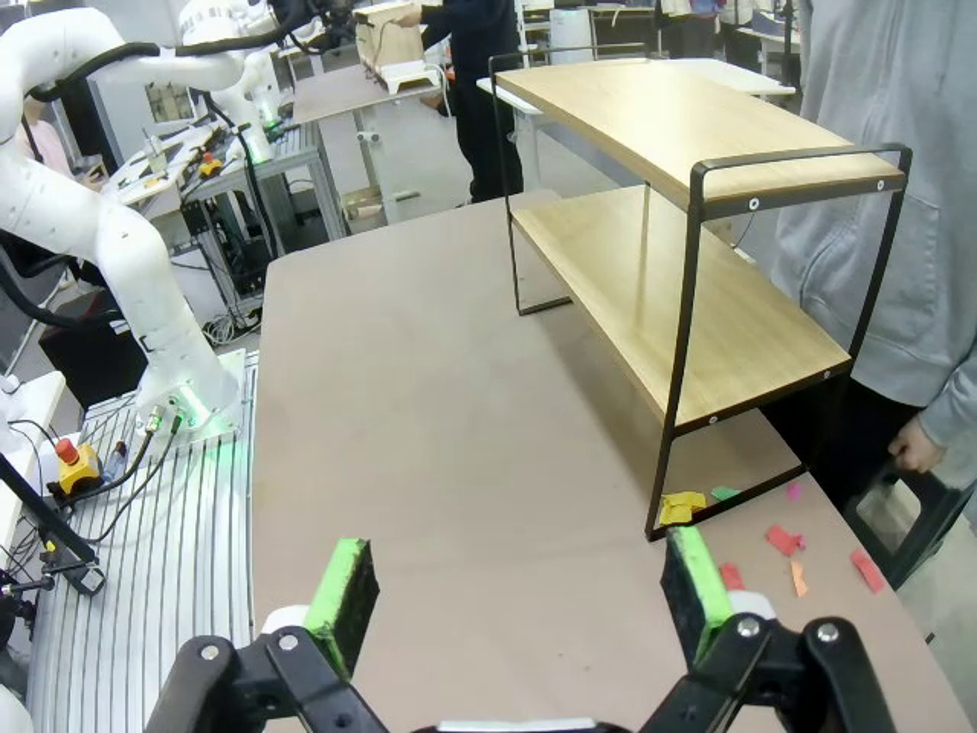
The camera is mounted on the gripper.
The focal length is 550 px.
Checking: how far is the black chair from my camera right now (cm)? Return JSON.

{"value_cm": 88.0}

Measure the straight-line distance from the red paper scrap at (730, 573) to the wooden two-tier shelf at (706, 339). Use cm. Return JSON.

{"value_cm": 21.8}

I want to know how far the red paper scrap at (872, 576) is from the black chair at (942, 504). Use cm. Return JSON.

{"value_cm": 77.6}

